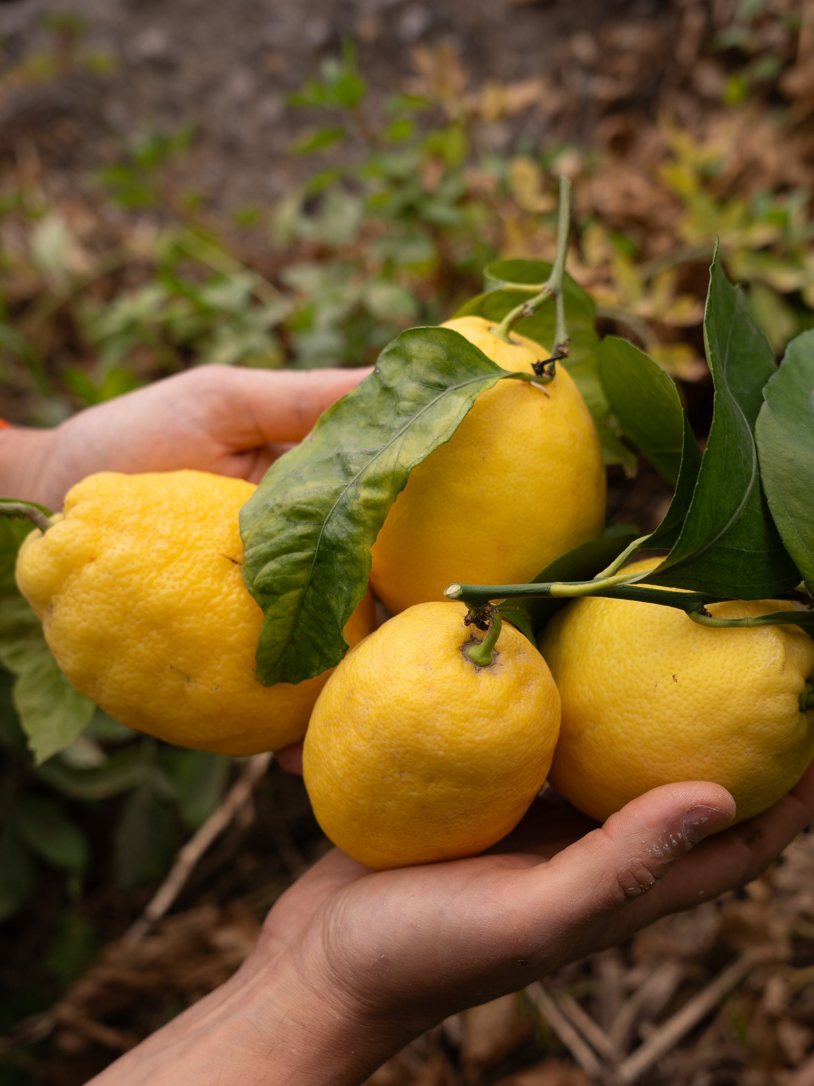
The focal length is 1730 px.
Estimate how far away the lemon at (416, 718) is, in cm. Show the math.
Edge pixels: (431, 601), (431, 861)
Real size ≈ 7.3 cm
Size in the image = 861 - 601 = 260 px
Distance = focal length * real size / size in the image = 1730 * 7.3 / 260 = 48.6 cm
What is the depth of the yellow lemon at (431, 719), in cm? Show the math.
Edge pixels: (431, 601), (431, 862)
Real size ≈ 7.3 cm
Size in the image = 862 - 601 = 261 px
Distance = focal length * real size / size in the image = 1730 * 7.3 / 261 = 48.4 cm
